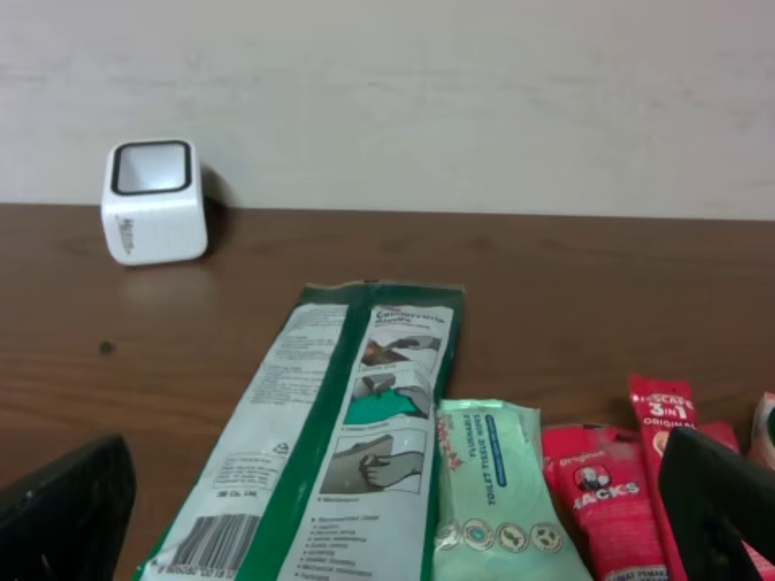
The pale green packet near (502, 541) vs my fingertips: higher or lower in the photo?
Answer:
Lower
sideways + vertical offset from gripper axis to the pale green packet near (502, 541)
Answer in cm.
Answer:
Right 4.9 cm, down 12.5 cm
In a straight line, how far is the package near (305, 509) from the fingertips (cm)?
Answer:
About 17.6 cm
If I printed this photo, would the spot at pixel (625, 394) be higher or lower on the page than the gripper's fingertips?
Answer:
Higher
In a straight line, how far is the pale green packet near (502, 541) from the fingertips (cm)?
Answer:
About 16.2 cm
